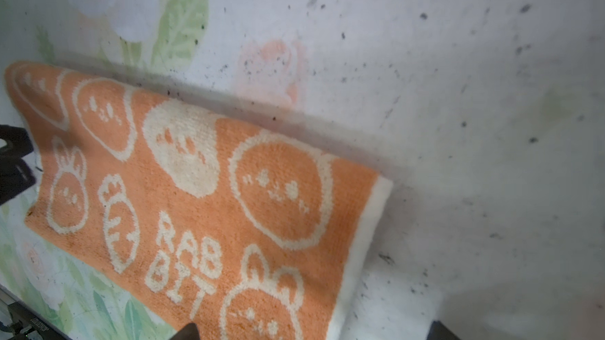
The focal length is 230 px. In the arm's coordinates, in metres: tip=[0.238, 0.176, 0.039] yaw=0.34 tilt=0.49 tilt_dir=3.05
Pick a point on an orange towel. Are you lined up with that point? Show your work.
Orange towel: at (227, 221)
Where the gripper would land: (323, 315)
Error right in the picture: about -0.053 m
Error up in the picture: about 0.034 m
Picture right, in the arm's axes = (cos(yaw), sin(yaw)) = (cos(0.34), sin(0.34)) = (0.943, 0.333)
Picture up, in the arm's axes = (-sin(yaw), cos(yaw)) = (-0.333, 0.943)
Move = error right * picture right + error up * picture up = -0.053 * (0.943, 0.333) + 0.034 * (-0.333, 0.943) = (-0.061, 0.014) m
Target = tip + move = (0.238, 0.176) + (-0.061, 0.014) = (0.177, 0.190) m
Length of the move = sqrt((-0.061)^2 + 0.014^2) = 0.063 m
Lined up (within 0.02 m)? 0.063 >= 0.02, so no
